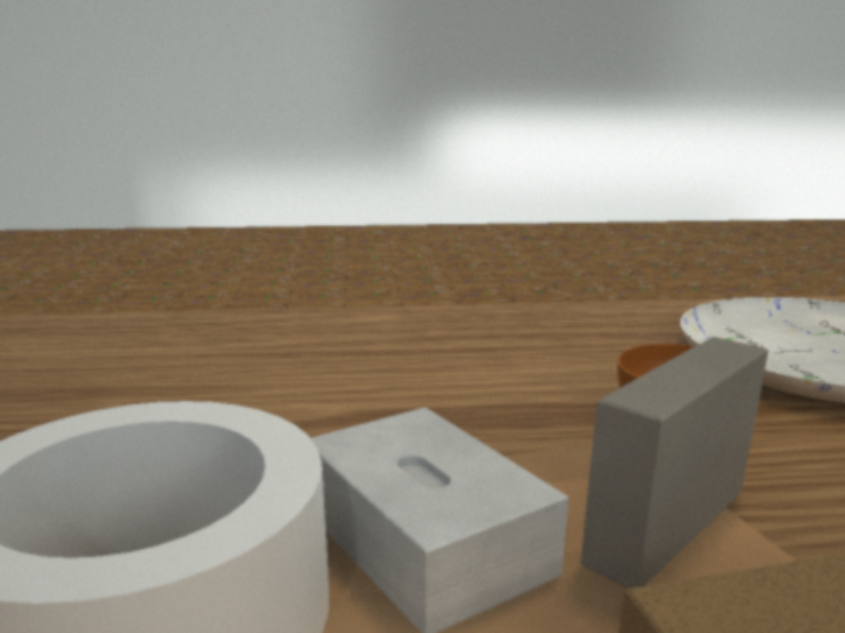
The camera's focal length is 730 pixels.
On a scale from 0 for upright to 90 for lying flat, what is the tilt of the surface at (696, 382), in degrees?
89

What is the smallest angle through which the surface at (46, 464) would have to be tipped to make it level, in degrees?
90

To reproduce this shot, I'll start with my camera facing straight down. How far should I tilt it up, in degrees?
73

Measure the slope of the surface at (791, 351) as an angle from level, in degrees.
0

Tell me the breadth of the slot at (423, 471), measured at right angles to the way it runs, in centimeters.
1

